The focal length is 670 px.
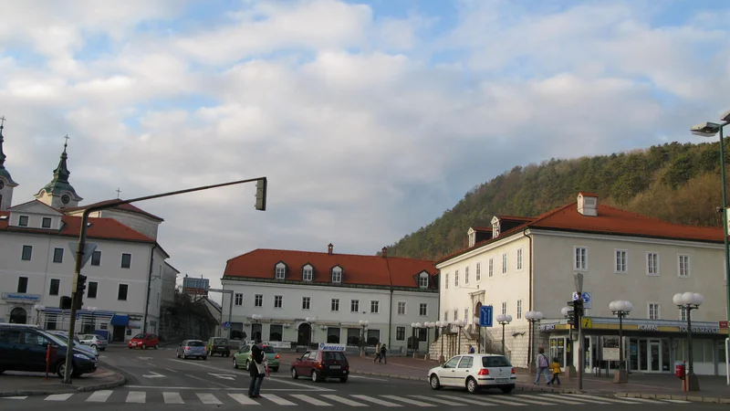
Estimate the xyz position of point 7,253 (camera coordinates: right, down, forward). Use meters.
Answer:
(-35.43, 4.75, 66.88)

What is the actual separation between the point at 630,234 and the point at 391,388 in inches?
1065

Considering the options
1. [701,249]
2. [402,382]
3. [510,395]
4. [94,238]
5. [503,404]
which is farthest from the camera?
[94,238]

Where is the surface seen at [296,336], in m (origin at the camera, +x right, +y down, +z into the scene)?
(-7.61, 14.46, 74.44)

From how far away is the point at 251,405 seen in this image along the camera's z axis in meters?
17.9

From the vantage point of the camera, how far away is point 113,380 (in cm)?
2377

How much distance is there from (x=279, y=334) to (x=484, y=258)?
2855 cm

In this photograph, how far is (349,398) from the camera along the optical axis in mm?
20641

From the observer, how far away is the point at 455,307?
2424 inches

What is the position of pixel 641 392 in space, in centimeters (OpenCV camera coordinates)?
(1011, 684, 2470)

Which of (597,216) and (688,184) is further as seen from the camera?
(688,184)

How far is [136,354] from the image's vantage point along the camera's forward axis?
49.9 m

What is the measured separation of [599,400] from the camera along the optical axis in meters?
22.0

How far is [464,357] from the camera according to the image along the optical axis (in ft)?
82.2

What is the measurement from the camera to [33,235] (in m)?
67.5

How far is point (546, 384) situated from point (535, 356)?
1432 centimetres

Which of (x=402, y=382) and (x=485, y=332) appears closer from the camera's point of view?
(x=402, y=382)

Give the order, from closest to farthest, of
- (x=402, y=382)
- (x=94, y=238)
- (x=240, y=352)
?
(x=402, y=382) → (x=240, y=352) → (x=94, y=238)

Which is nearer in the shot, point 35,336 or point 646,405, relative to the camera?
point 646,405

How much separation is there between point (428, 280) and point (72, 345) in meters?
60.8

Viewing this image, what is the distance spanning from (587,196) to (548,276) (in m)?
7.39

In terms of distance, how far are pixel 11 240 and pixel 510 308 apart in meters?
49.6

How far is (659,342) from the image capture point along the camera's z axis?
40094 mm
